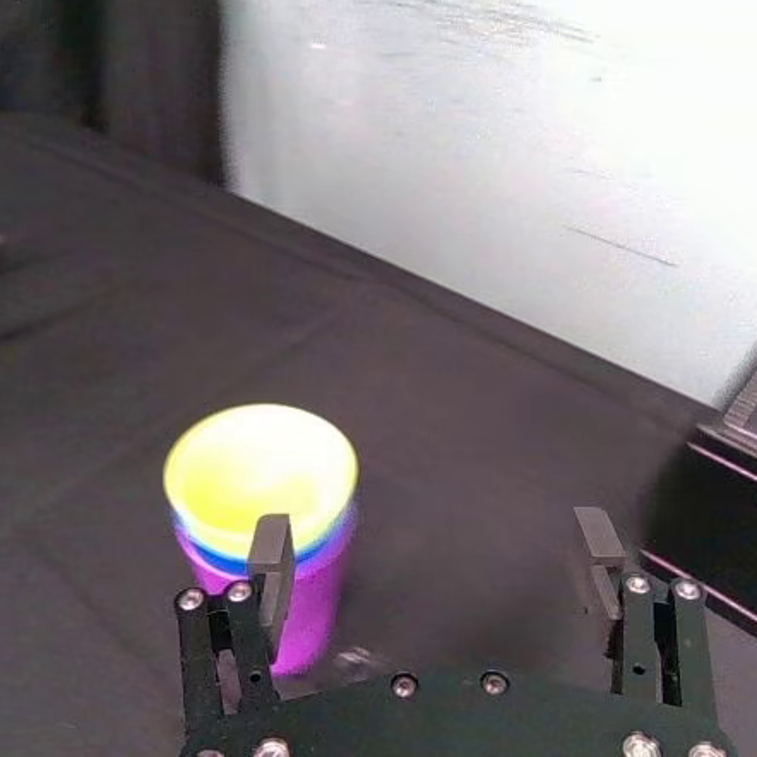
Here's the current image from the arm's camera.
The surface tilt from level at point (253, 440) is 23°.
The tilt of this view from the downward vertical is 51°.
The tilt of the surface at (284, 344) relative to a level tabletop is 0°.
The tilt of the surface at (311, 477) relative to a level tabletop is 21°.
